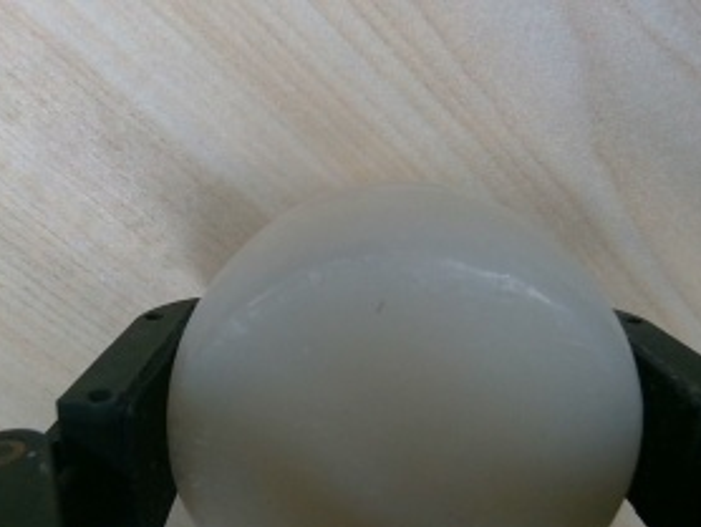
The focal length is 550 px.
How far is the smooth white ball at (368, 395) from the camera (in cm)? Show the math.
Actual size ≈ 6.3 cm
Edges: (170, 395), (639, 395)
Size in the image = 639 - 170 = 469 px
Distance from the camera = focal length × actual size / size in the image = 550 × 6.3 / 469 = 7.4 cm
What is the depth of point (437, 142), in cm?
10.7
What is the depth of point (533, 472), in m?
0.072
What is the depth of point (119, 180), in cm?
11.0
